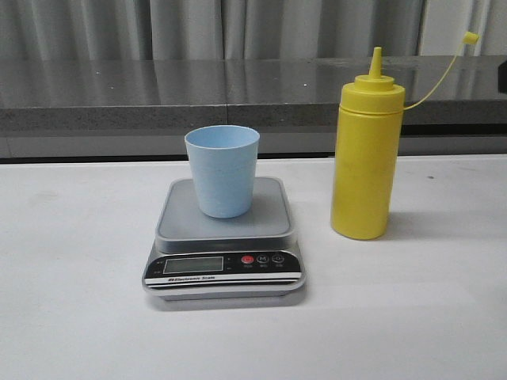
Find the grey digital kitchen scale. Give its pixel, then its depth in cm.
(196, 255), 37.7 cm
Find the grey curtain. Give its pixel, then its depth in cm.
(31, 30), 126.4 cm
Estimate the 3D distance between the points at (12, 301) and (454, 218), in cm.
48.2
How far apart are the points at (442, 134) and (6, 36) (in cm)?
126.8
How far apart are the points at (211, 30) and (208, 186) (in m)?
0.916
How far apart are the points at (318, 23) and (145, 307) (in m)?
1.071
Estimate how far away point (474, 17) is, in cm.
115.5
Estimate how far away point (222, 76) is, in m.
1.217
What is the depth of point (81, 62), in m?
1.280
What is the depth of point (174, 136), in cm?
66.1
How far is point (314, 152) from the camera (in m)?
0.675
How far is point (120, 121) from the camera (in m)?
0.631
